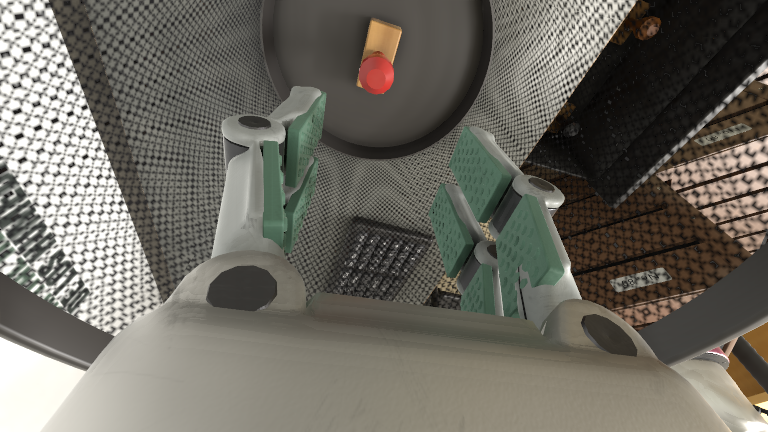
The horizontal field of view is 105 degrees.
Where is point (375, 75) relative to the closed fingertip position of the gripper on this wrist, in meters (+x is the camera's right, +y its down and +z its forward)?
(-0.007, -0.098, 0.112)

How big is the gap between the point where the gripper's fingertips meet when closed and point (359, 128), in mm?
243

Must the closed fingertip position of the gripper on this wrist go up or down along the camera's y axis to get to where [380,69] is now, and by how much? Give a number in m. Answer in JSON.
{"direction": "up", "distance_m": 0.101}

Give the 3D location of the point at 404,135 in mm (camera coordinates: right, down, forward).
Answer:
(25, -98, 359)

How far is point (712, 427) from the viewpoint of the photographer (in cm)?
3.7

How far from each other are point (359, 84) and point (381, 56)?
63mm

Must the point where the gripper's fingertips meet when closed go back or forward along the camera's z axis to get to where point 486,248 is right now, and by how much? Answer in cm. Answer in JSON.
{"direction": "back", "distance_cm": 1.7}

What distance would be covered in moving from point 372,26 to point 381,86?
6.8cm

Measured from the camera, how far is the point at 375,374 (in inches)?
1.25

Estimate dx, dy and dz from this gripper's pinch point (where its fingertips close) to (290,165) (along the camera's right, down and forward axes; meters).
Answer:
(-0.029, 0.001, -0.037)

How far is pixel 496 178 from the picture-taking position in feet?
0.322

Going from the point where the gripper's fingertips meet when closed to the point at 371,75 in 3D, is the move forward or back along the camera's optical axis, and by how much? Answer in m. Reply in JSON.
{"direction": "forward", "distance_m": 0.112}

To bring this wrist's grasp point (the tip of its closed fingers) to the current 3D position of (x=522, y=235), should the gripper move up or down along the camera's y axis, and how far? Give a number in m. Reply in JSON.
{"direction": "down", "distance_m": 0.022}

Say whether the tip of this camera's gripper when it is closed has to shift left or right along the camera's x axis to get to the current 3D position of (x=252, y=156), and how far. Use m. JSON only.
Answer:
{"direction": "left", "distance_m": 0.031}

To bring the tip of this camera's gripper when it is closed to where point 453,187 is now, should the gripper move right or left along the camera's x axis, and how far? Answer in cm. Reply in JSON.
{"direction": "right", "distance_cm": 3.4}

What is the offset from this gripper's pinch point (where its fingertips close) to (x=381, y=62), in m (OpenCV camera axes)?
(-0.003, -0.107, 0.110)

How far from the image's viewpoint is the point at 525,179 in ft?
0.308

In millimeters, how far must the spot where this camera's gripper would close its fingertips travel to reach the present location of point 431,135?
242

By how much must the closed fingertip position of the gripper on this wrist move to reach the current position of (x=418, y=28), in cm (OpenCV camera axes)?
(3.3, -16.4, 15.6)
